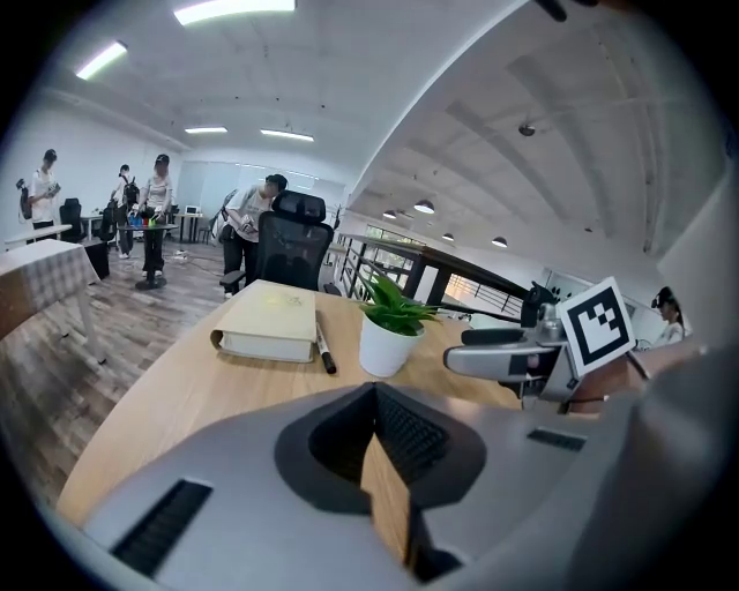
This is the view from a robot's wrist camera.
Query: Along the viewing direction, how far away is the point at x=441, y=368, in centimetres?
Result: 35.2 centimetres
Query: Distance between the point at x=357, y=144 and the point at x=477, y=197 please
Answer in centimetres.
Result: 381.2 centimetres
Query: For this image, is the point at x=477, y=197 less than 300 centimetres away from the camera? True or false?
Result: false
